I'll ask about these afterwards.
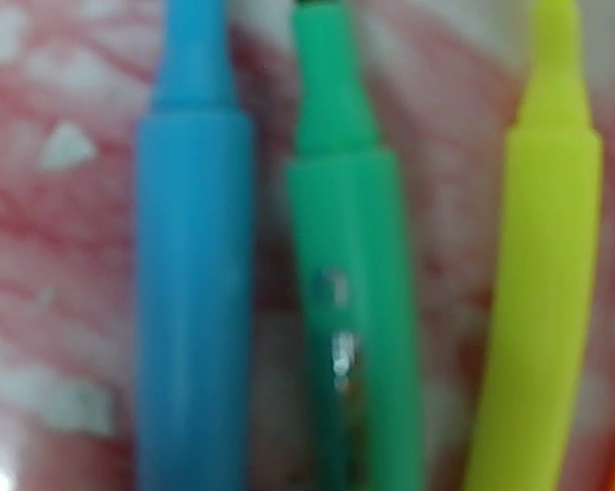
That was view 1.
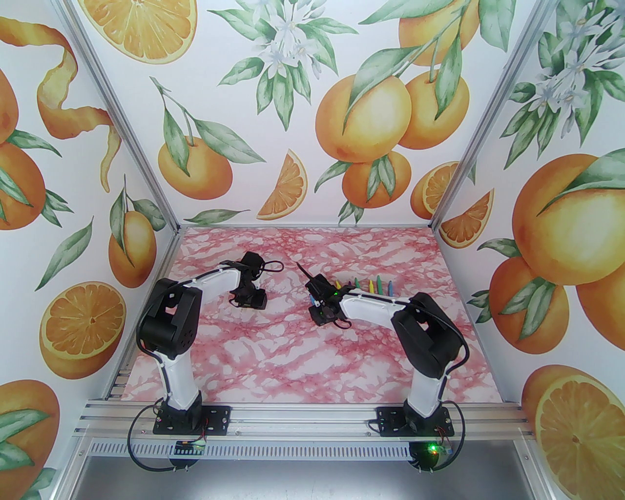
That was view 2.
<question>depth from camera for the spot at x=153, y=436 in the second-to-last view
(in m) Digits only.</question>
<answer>0.077</answer>
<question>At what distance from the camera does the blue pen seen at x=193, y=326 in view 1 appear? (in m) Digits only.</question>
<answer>0.075</answer>
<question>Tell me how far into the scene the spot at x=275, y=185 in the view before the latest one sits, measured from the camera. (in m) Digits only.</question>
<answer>0.090</answer>
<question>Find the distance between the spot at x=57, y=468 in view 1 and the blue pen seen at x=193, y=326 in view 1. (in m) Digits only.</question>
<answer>0.036</answer>
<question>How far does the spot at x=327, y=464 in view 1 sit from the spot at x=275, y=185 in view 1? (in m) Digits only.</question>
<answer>0.039</answer>
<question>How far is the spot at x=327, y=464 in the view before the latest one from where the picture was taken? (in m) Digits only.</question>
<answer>0.087</answer>
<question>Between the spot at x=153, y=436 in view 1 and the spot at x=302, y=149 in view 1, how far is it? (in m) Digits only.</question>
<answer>0.041</answer>
